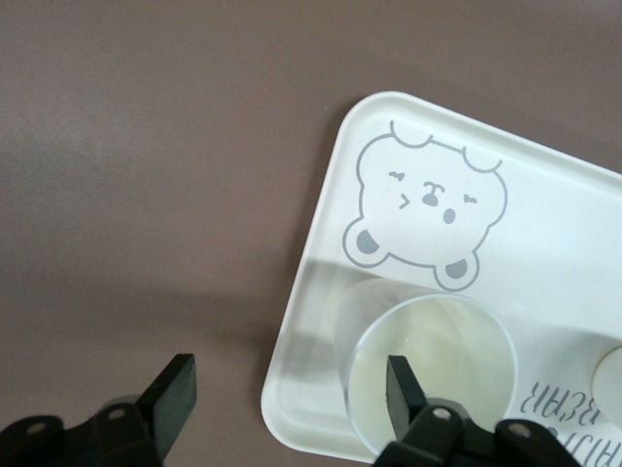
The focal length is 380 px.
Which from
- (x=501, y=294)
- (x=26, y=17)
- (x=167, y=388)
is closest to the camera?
(x=167, y=388)

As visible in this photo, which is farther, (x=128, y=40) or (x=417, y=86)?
(x=417, y=86)

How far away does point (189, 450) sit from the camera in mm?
230

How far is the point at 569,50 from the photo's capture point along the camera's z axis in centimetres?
24.4

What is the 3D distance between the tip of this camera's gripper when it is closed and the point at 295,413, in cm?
7.7

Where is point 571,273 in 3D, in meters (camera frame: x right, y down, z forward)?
(0.176, 0.025, 0.255)

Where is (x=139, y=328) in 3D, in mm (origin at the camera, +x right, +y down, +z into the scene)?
(-102, 53, 219)

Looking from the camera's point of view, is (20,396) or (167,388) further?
(20,396)

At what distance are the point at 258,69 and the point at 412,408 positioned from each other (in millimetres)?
191

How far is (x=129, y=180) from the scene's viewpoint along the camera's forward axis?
211 millimetres

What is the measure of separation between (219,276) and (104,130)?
0.338 ft

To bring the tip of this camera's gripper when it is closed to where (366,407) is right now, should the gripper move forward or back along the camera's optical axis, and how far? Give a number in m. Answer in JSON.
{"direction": "forward", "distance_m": 0.028}

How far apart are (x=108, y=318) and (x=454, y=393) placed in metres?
0.196

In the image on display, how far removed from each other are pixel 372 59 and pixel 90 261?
7.96 inches

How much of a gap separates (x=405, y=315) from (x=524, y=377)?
10.5 centimetres

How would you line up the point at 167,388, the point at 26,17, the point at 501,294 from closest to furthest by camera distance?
the point at 167,388
the point at 26,17
the point at 501,294

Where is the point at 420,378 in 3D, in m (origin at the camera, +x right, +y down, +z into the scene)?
(0.063, 0.084, 0.222)

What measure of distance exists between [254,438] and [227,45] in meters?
0.237

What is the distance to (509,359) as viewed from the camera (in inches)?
6.78

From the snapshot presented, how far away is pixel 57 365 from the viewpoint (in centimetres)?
21.4

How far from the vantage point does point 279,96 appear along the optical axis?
22.0 cm

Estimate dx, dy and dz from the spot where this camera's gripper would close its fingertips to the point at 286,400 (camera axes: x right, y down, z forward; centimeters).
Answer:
(-0.6, 3.6, 6.2)

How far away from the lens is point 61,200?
0.680 ft

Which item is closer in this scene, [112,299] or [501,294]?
[112,299]

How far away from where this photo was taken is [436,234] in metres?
0.237

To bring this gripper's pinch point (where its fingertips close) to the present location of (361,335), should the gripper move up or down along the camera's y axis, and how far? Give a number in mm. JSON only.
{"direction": "up", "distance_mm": 22}

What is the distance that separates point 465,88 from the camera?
0.774 feet
